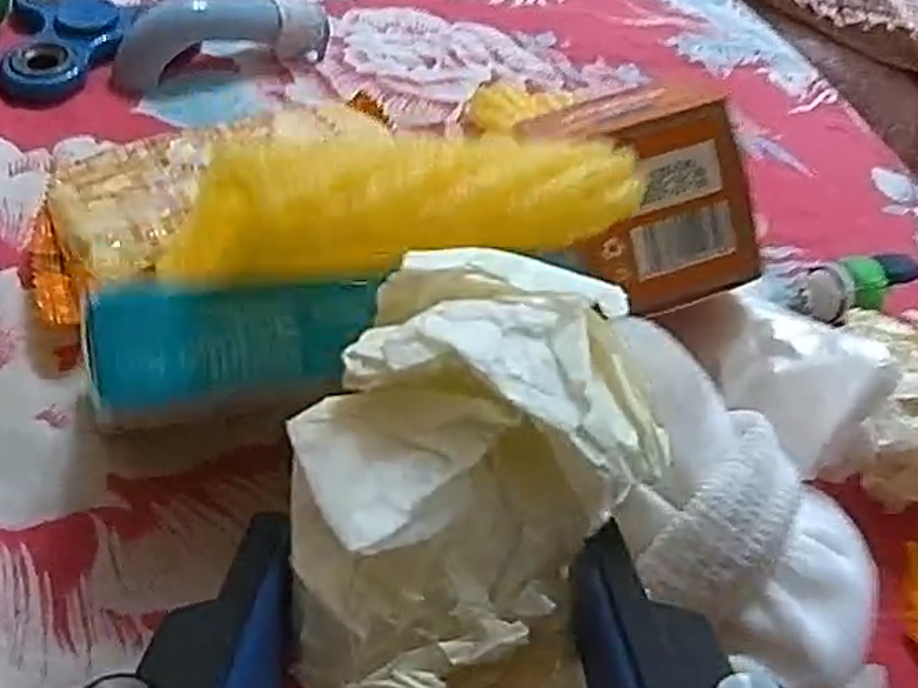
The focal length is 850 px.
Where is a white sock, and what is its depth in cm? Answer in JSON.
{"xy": [746, 554], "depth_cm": 13.9}
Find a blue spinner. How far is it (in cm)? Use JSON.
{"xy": [57, 37], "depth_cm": 24.0}
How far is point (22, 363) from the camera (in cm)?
16.8
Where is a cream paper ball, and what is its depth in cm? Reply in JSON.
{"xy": [456, 513], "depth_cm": 10.6}
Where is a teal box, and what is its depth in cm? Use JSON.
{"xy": [222, 348], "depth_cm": 12.4}
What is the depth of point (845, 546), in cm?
14.7
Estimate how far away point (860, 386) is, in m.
0.16
